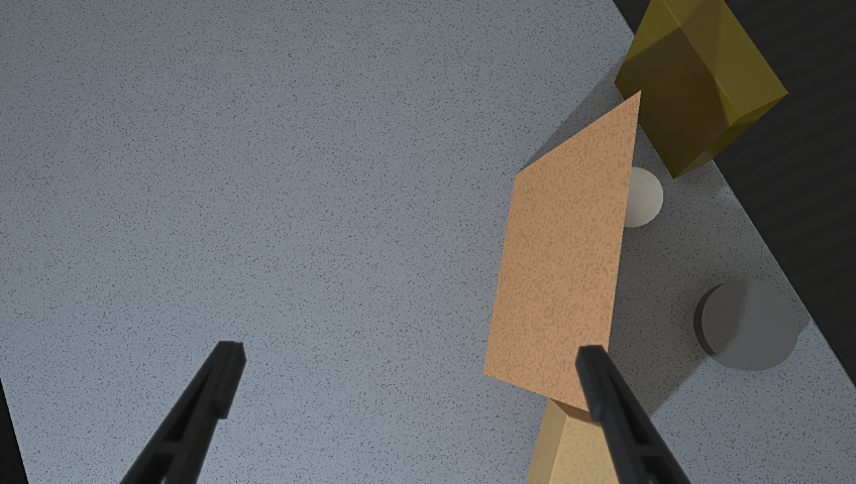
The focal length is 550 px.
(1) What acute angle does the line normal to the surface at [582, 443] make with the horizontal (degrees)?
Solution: 90°
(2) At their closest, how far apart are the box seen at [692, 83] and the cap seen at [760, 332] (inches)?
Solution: 3 inches
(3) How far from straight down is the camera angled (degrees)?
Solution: 13°
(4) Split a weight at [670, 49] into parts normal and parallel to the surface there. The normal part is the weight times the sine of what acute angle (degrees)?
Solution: 0°
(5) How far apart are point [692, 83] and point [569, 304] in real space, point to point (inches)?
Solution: 6 inches
